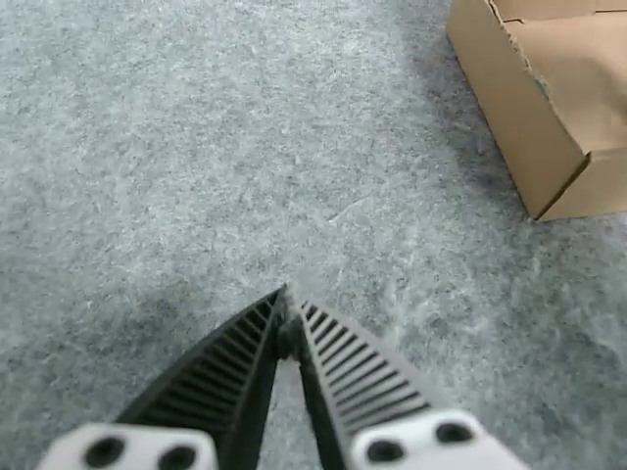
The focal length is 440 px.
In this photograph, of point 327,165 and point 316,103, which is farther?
point 316,103

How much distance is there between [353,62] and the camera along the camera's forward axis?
273mm

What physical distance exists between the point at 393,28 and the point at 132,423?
11.10 inches

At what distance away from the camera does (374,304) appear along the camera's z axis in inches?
7.68

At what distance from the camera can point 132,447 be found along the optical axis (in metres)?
0.07

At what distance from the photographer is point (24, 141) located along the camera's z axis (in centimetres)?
24.4

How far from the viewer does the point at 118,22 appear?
11.50 inches

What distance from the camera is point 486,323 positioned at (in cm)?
19.0

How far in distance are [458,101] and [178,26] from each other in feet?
0.61

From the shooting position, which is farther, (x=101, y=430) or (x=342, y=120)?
(x=342, y=120)

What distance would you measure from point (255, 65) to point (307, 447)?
215 mm

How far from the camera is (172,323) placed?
7.48 inches

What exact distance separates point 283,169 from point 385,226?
0.06 meters

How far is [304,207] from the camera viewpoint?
0.22m

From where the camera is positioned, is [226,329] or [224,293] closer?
[226,329]

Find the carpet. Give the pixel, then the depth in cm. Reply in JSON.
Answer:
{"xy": [197, 147], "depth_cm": 23.9}

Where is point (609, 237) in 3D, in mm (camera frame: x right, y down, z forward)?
(141, 1, 210)

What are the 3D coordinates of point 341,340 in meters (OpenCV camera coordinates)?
(0.007, 0.025, 0.105)
